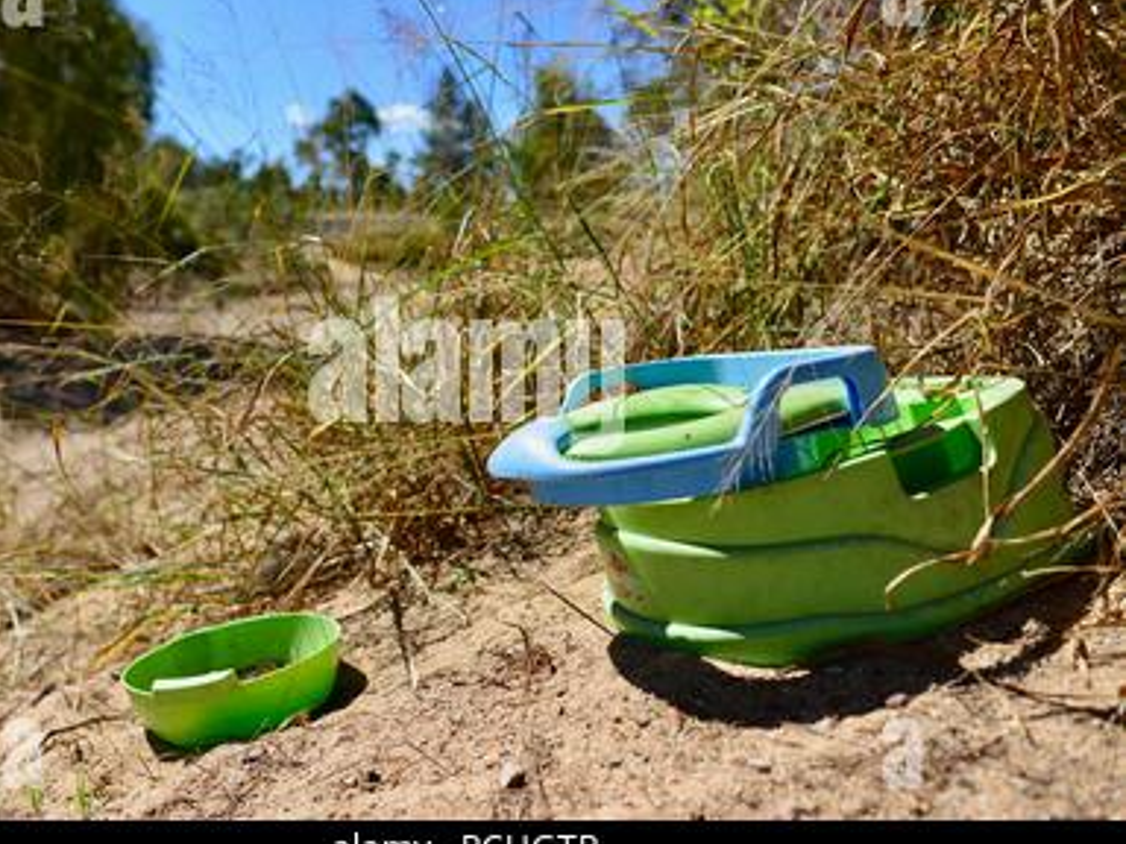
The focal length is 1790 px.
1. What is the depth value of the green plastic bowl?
48.9 inches
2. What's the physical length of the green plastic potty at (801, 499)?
14.2 inches
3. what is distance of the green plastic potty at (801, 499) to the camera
43.0 inches
